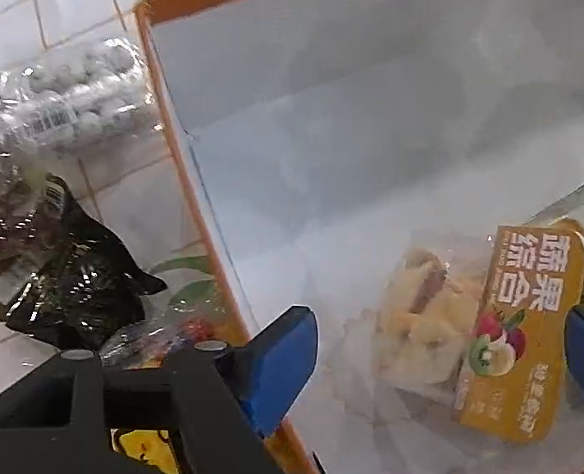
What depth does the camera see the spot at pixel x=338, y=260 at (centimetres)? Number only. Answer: 29.8
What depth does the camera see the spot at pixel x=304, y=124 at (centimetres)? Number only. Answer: 31.5
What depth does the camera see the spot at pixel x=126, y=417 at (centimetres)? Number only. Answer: 9.6
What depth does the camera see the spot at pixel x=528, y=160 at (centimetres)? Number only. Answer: 31.1
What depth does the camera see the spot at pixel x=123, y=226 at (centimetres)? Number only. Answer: 30.3
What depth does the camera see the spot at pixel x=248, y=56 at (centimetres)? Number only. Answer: 26.6
